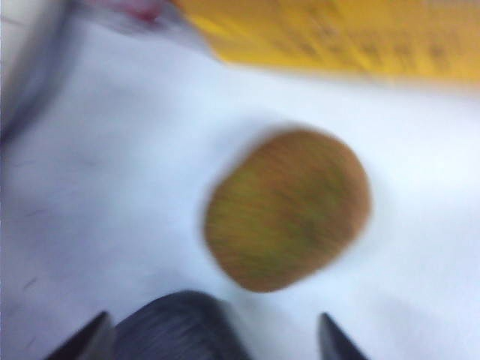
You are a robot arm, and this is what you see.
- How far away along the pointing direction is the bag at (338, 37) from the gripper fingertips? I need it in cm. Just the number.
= 7
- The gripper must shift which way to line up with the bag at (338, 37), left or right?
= right
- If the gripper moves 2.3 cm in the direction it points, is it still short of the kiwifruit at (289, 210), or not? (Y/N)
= Y
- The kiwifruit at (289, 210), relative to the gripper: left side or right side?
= right
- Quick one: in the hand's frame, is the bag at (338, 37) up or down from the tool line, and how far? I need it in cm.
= 6 up
